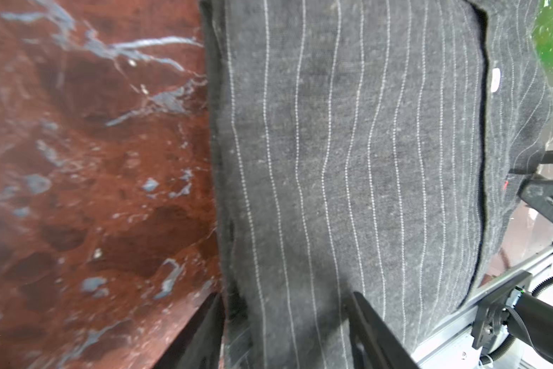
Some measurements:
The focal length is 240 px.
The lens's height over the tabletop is ninety-eight millimetres.
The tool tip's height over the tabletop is thirty millimetres.
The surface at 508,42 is thirty-three millimetres above the tabletop.
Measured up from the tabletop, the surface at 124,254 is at zero millimetres.
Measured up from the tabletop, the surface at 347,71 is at thirty-three millimetres.
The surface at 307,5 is twenty-nine millimetres above the tabletop.
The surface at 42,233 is zero millimetres above the tabletop.
